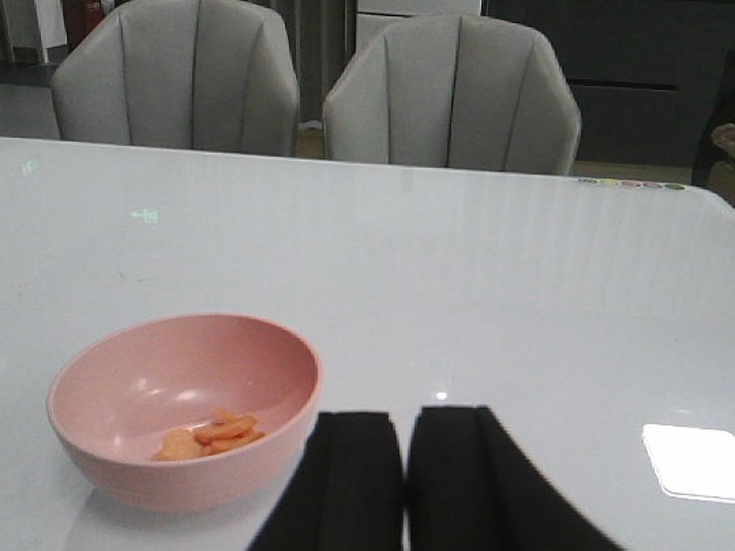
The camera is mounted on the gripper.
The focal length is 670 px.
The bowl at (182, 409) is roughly 12.6 centimeters across.
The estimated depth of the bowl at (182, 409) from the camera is 37.8 centimeters.
